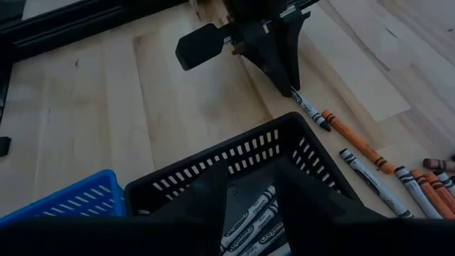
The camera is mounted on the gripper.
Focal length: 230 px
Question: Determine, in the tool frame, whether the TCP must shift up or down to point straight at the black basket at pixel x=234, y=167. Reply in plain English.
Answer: Move down.

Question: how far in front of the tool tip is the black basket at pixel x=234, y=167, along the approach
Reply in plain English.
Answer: 9 centimeters more.

